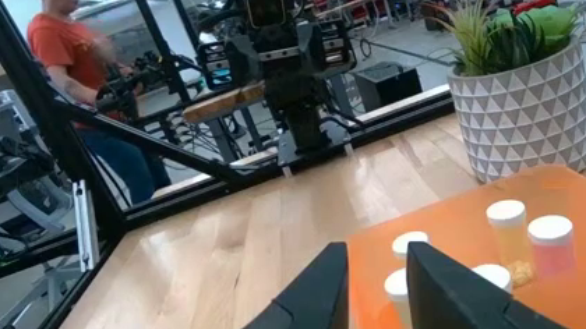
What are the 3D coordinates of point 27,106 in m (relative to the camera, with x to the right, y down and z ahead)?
(-0.392, -0.085, 0.724)

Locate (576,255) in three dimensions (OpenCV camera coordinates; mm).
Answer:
(201, 64, 298)

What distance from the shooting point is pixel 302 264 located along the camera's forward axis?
481 mm

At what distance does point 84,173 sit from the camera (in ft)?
2.51

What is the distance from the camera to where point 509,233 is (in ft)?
1.00

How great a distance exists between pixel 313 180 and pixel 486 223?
375 mm

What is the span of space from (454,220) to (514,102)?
0.15 metres

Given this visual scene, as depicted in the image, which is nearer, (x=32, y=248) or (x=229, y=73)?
(x=229, y=73)

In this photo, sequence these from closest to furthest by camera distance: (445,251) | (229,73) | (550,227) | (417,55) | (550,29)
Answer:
(550,227) < (445,251) < (550,29) < (229,73) < (417,55)

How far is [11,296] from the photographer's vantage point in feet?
9.81

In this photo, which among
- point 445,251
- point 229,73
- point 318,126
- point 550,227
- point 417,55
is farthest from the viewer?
point 417,55

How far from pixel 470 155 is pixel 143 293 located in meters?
0.42

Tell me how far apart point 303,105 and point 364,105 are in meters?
1.73

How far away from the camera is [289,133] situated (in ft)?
2.74

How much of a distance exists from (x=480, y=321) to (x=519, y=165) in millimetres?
419

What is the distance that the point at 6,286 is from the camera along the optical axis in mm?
3197

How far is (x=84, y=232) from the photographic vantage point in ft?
2.40

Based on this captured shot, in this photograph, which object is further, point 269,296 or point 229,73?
point 229,73

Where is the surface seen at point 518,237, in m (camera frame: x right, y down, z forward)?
(0.160, 0.052, 0.305)

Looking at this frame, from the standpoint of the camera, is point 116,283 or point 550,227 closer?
point 550,227

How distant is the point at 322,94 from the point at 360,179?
0.17m

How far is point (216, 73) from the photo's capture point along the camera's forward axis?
0.58m

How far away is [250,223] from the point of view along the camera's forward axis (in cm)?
63.4
